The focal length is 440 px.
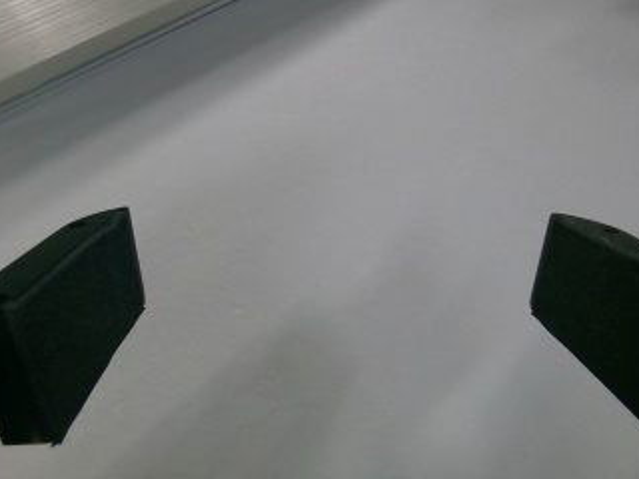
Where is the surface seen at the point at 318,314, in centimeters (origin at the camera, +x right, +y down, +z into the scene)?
(0.0, 2.6, 14.9)

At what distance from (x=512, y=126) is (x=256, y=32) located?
136 mm

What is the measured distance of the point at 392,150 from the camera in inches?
7.40

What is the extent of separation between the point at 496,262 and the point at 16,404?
14.9cm

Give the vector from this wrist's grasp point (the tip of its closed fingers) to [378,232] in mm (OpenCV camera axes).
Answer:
(16, -5, 55)

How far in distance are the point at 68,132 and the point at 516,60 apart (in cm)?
21.7

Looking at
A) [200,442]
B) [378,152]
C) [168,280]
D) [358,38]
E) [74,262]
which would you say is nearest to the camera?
[74,262]

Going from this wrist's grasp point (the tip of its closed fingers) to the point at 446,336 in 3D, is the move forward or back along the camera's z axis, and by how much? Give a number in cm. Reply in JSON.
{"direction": "forward", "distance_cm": 3.5}

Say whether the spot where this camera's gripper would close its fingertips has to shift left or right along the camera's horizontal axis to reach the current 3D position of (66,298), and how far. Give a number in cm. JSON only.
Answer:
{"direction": "left", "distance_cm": 5.0}

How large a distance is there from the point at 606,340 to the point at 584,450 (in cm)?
7.4

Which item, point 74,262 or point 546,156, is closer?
point 74,262

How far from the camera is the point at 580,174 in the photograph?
0.184 meters

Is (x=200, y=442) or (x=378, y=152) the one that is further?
(x=378, y=152)

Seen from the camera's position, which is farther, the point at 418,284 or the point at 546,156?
the point at 546,156

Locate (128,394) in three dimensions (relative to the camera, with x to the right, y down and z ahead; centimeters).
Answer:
(-6.0, 4.8, 13.3)

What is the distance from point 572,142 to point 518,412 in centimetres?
12.3

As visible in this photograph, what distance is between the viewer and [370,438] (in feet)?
0.425

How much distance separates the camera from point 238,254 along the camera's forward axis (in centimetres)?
16.0

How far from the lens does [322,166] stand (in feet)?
0.599

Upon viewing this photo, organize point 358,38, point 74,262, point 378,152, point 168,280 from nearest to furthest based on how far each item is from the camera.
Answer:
point 74,262 < point 168,280 < point 378,152 < point 358,38

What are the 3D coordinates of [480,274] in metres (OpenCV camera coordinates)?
(0.058, 0.013, 0.159)

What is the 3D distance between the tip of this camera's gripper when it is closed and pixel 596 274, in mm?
54

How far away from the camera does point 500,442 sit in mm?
130

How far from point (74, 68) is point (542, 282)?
0.693ft

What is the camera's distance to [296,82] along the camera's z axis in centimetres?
20.8

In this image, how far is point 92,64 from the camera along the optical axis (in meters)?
0.202

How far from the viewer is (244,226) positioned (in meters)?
0.166
